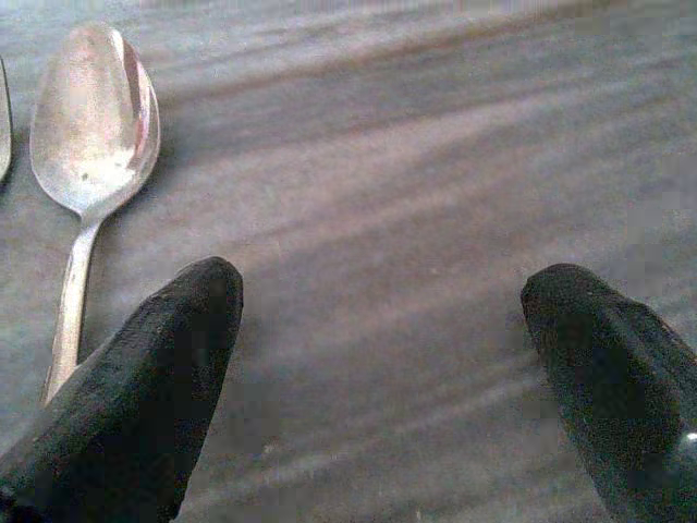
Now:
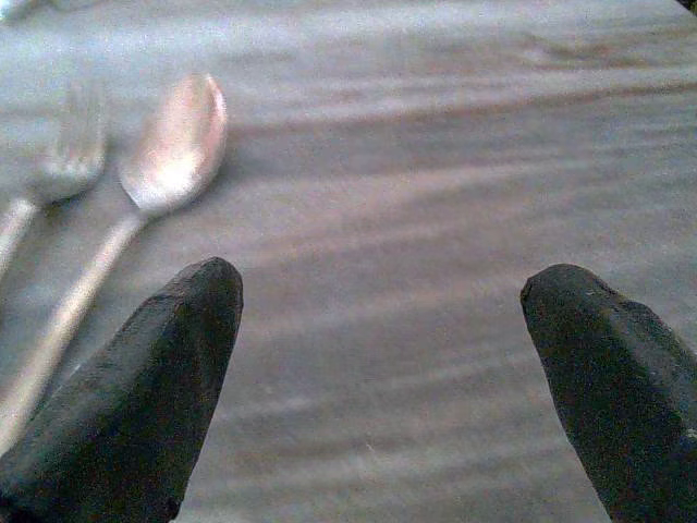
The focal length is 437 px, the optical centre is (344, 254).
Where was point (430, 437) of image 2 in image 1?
[495, 485]
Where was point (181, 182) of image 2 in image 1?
[116, 173]
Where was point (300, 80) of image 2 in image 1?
[253, 17]
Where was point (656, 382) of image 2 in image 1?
on the gripper
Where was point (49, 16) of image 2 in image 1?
out of view
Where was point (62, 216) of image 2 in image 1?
out of view
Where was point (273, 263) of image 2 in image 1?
[253, 267]
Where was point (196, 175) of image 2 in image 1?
[136, 161]
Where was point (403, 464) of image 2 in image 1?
out of view
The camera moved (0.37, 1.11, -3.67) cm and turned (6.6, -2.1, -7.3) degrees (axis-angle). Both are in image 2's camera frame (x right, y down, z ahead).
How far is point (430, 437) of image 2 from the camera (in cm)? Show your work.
In image 1: (495, 485)
Lens distortion: small
With the camera's turn undone = (495, 485) rotated by (-6.6, 2.1, 7.3) degrees = (488, 578)
Parallax in y = 578 - 437 = 141 px
Pixels from centre = 578 - 254 = 324 px
Depth = (focal length * move down - pixels from centre * move ahead) / parallax = (437 * 1.11 - 324 * (-3.67)) / 141 = (485.07 - (-1189.08)) / 141 = 1674.15 / 141 = 11.9 cm
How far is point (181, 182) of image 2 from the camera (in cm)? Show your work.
In image 1: (116, 173)
Lens distortion: small
With the camera's turn undone = (116, 173) rotated by (-6.6, 2.1, 7.3) degrees = (148, 199)
Parallax in x = 148 - 181 = -33 px
Pixels from centre = 148 - 344 = -196 px
Depth = (focal length * move right - pixels from centre * move ahead) / parallax = (437 * 0.37 - (-196) * (-3.67)) / (-33) = (161.69 - 719.32) / (-33) = -557.63 / (-33) = 16.9 cm
